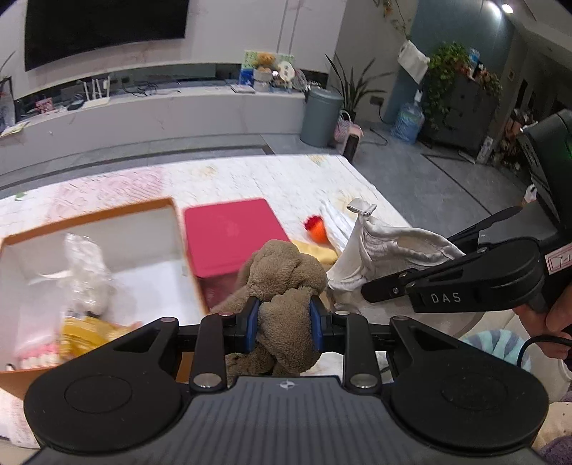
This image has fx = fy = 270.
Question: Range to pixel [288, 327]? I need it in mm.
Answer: 133 millimetres

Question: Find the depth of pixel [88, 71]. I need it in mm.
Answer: 1156 millimetres

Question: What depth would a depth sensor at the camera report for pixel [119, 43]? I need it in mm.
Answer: 1085 millimetres

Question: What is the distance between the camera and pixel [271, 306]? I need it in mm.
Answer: 140 millimetres

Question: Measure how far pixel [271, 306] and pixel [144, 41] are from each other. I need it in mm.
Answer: 1870 millimetres

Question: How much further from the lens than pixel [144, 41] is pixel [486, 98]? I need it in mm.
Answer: 967 millimetres

